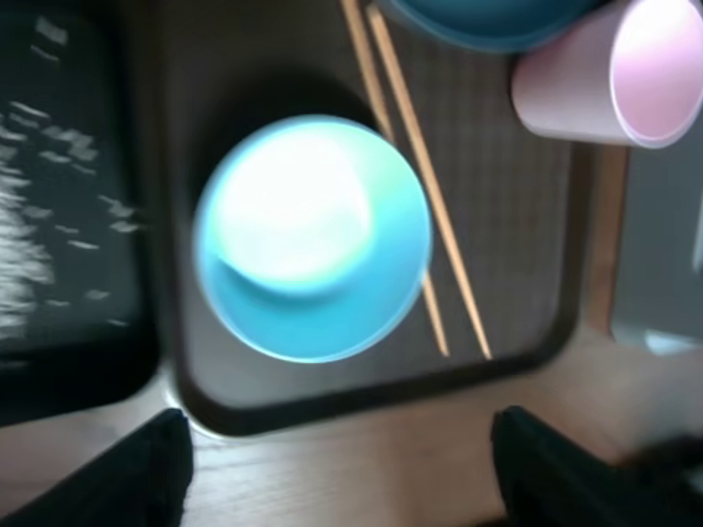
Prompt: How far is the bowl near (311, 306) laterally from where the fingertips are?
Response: Left: 1.6 cm

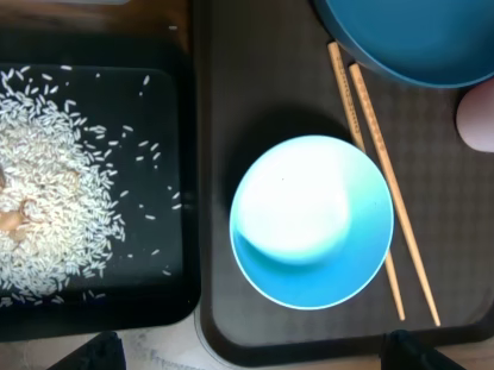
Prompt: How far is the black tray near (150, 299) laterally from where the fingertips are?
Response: Left: 7.4 cm

